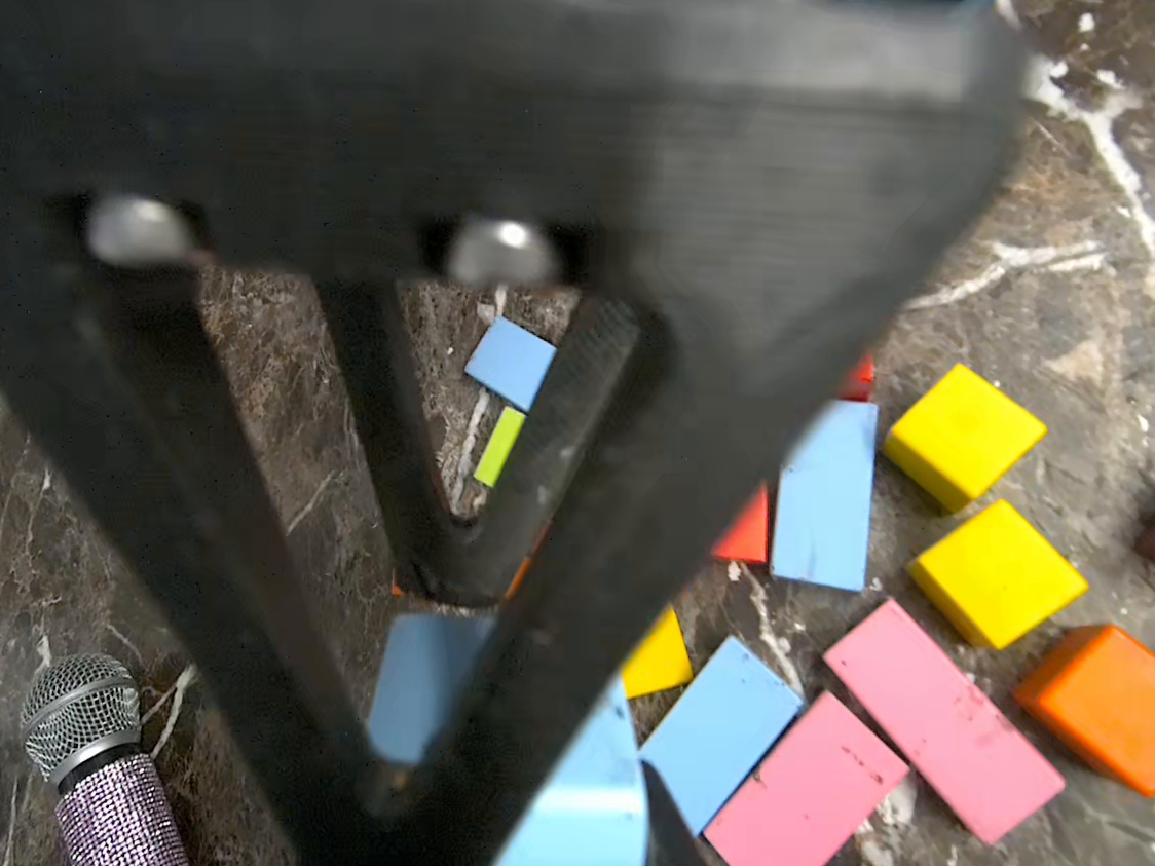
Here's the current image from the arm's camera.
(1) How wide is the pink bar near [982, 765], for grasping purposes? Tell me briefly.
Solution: The pink bar near [982, 765] has a width of 2.8 centimeters.
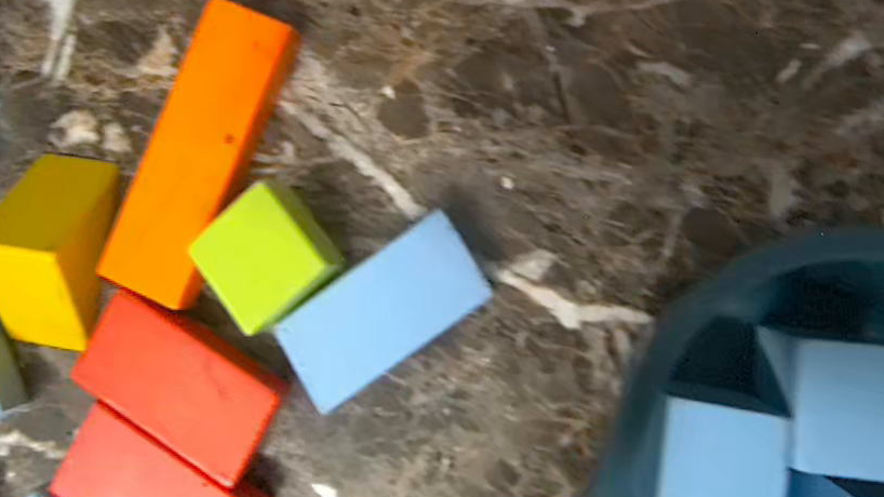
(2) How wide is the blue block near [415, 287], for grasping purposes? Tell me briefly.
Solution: The blue block near [415, 287] has a width of 2.9 centimeters.
